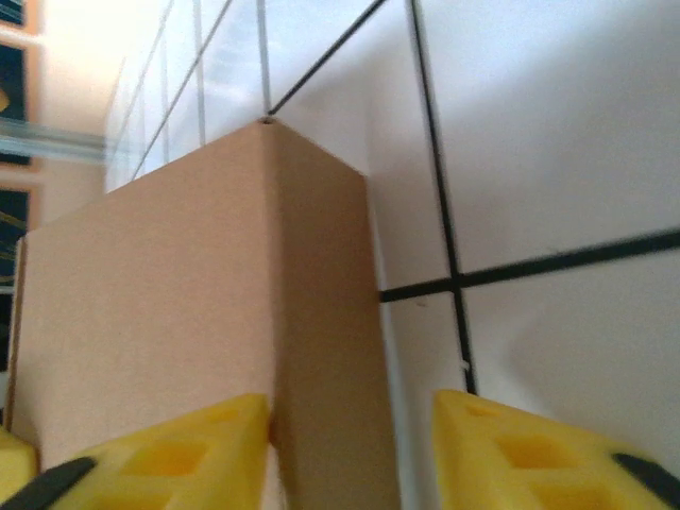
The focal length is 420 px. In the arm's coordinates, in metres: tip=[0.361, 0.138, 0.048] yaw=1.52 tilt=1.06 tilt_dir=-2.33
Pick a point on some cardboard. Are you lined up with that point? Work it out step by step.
Cardboard: at (214, 282)
Going straight down, the gripper lands at: (455, 394)
Offset right in the picture ≈ -0.033 m
Offset up in the picture ≈ 0.031 m
Picture right, in the arm's axes = (cos(yaw), sin(yaw)) = (cos(1.52), sin(1.52)) = (0.051, 0.999)
Picture up, in the arm's axes = (-sin(yaw), cos(yaw)) = (-0.999, 0.051)
Move = offset right × picture right + offset up × picture up = -0.033 × (0.051, 0.999) + 0.031 × (-0.999, 0.051) = (-0.033, -0.031) m
New position = tip + move = (0.361, 0.138) + (-0.033, -0.031) = (0.328, 0.107) m
Distance to move = √((-0.033)² + (-0.031)²) = 0.045 m
Lined up (within 0.02 m)? 0.045 ≥ 0.02, so no
